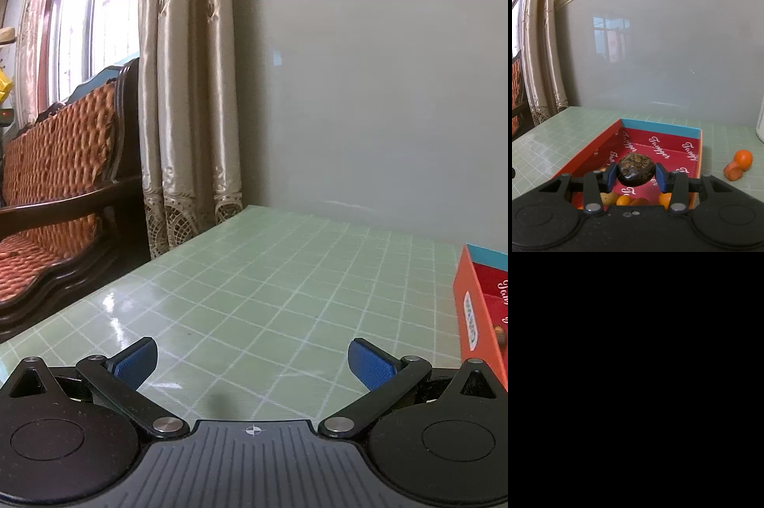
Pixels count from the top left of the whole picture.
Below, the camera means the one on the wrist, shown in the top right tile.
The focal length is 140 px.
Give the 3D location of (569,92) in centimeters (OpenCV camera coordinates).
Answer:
(-33.7, -16.9, 64.0)

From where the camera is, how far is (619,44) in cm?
44.3

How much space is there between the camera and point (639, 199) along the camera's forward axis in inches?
6.15

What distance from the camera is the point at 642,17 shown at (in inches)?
14.37

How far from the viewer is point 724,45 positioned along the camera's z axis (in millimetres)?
304

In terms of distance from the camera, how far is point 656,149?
0.288m

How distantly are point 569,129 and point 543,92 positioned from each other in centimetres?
32.6

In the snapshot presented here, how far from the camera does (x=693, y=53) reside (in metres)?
0.357

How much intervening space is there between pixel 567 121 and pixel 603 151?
276 mm

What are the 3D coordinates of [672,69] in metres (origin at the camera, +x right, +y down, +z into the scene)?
(0.106, -0.171, 0.408)

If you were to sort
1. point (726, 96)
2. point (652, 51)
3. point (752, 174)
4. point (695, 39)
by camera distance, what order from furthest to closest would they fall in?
1. point (652, 51)
2. point (726, 96)
3. point (695, 39)
4. point (752, 174)

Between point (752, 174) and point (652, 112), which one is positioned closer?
point (752, 174)

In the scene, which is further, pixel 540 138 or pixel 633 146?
pixel 540 138

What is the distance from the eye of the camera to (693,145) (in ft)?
0.841

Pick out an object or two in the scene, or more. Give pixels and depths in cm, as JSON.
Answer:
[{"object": "box", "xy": [593, 149], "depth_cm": 22.9}]

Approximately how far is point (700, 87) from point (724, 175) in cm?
27.5

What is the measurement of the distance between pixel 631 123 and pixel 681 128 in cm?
10.1

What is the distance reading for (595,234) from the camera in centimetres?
3.9
